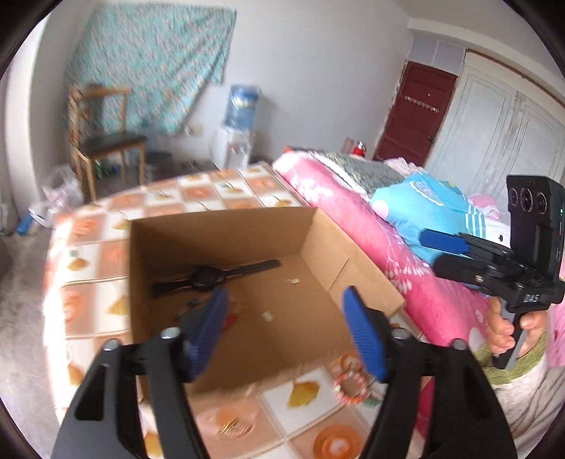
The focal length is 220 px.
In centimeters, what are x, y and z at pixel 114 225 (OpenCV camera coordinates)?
(-35.2, -2.7, 35.4)

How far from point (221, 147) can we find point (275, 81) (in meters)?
0.80

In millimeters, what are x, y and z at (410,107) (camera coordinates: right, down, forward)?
(1676, -1725, 2140)

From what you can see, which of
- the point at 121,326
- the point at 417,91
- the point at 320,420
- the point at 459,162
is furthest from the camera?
the point at 417,91

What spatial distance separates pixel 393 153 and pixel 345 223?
2632mm

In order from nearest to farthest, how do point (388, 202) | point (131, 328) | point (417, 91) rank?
point (131, 328) → point (388, 202) → point (417, 91)

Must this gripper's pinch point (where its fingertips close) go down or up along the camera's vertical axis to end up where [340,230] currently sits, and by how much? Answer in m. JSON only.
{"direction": "up", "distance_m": 0.047}

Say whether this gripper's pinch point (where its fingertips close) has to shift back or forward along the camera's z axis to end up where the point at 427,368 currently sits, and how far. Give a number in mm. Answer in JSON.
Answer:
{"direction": "back", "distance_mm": 72}

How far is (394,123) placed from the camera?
2414 millimetres

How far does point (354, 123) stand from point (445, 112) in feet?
4.05

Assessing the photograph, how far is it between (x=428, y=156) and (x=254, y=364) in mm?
2877

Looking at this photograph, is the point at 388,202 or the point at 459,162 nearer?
the point at 388,202

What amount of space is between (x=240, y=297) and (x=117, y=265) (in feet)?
0.73

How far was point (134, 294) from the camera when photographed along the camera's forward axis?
181 mm

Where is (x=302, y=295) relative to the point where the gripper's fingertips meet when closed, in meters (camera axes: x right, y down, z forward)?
(0.032, 0.061, 0.227)

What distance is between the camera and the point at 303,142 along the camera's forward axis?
2.20 m

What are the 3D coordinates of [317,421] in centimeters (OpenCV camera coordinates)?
(4.2, 22.7, 19.8)

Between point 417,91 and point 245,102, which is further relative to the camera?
point 417,91

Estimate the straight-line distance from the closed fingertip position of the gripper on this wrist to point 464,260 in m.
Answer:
0.14

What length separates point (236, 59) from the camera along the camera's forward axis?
130.6 centimetres

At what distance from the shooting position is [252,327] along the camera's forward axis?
28.7 centimetres

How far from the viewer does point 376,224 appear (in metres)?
0.56

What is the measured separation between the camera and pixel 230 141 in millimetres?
1582

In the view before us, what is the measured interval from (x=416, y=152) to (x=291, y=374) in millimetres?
2923

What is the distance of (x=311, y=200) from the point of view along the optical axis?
658mm

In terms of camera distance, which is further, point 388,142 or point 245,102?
point 388,142

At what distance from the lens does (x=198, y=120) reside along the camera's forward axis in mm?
1529
